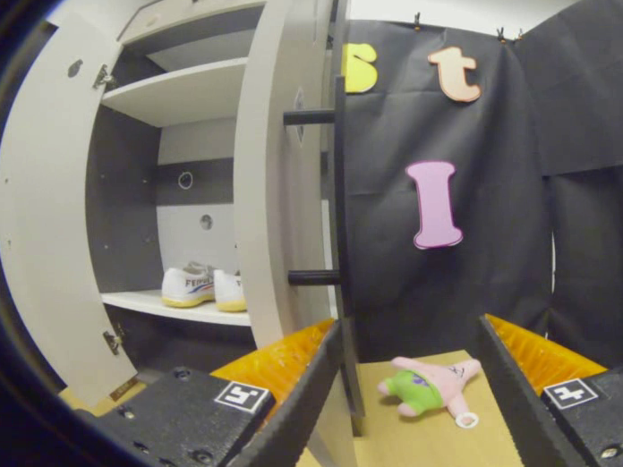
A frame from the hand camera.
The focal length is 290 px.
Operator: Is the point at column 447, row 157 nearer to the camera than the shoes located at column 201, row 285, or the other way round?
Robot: The shoes located at column 201, row 285
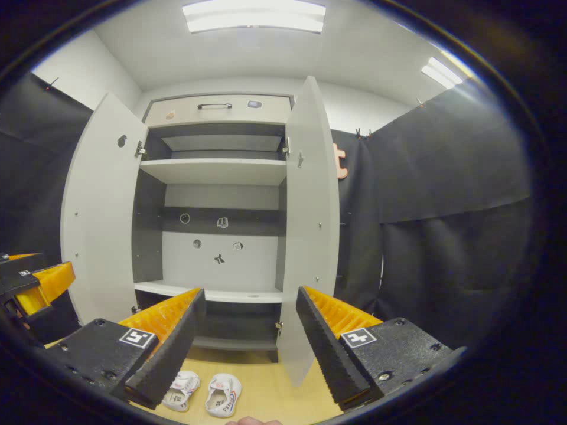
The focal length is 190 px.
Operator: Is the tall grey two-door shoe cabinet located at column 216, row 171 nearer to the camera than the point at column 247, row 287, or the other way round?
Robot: The tall grey two-door shoe cabinet located at column 216, row 171
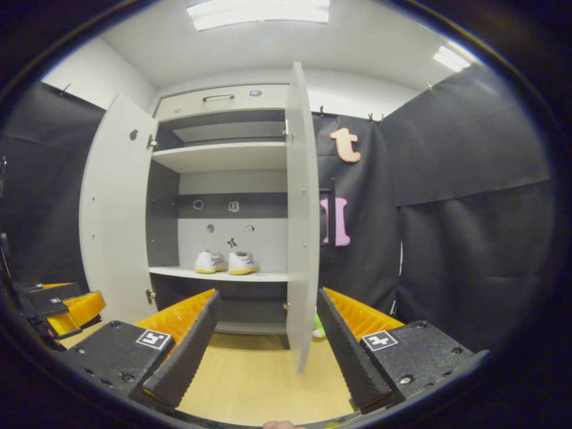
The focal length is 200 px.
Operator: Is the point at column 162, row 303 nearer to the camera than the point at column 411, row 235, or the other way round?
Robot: The point at column 162, row 303
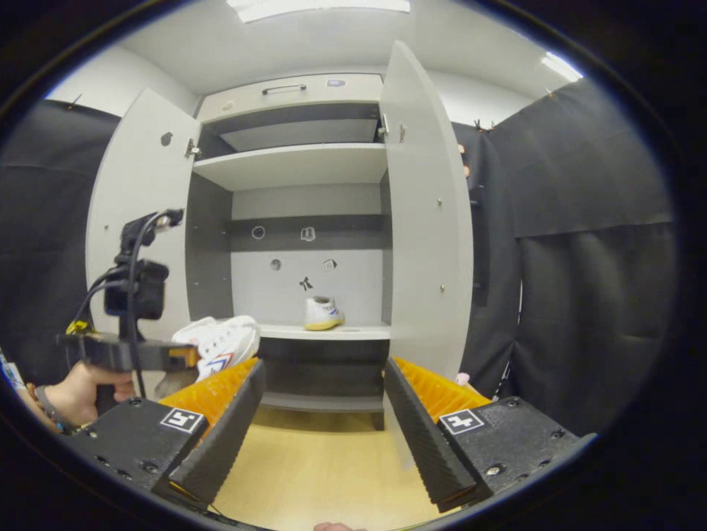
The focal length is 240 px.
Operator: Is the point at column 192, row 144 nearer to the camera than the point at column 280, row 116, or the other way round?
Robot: The point at column 192, row 144
